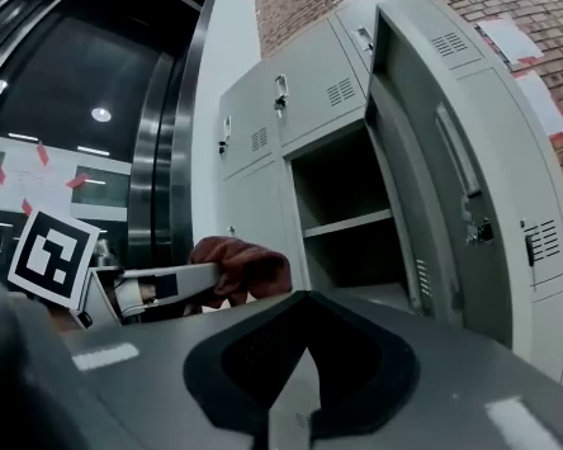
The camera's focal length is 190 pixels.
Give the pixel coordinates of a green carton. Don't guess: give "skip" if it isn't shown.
skip
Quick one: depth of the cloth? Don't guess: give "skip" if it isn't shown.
19.6 cm
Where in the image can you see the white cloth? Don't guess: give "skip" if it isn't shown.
skip
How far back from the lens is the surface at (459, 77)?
21.3 cm
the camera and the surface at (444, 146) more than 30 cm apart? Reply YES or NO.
NO
